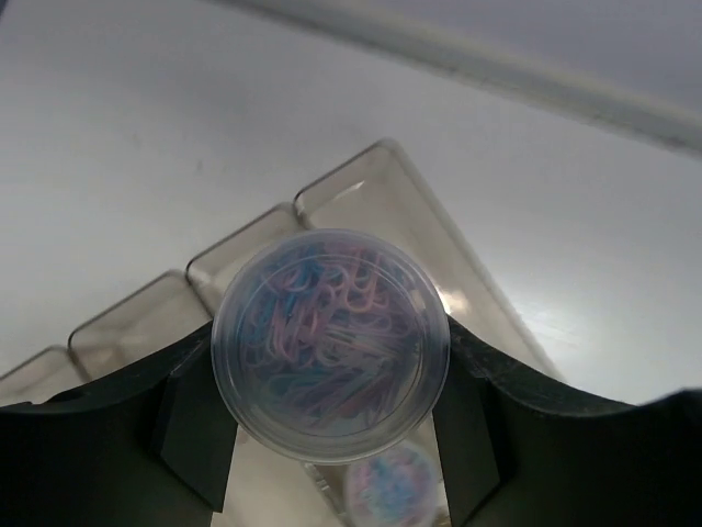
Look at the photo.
Estimate the distance from the camera to the point at (x=428, y=125). In inches, please. Digits only. -> 13.6
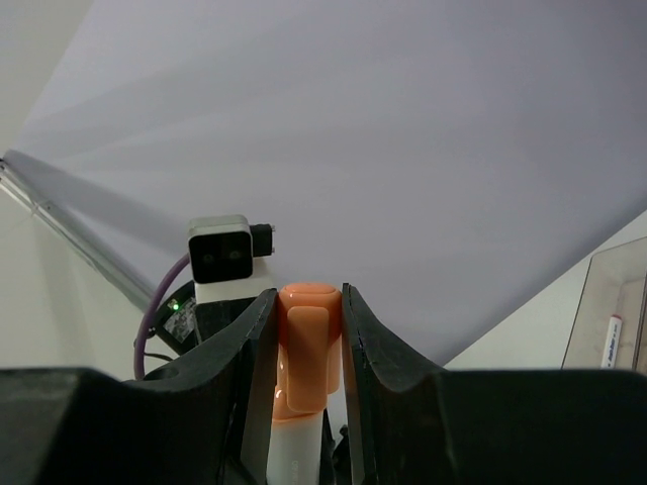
Estimate the distance from the camera to the point at (x=489, y=260). In inches, please. Digits only. -> 27.9
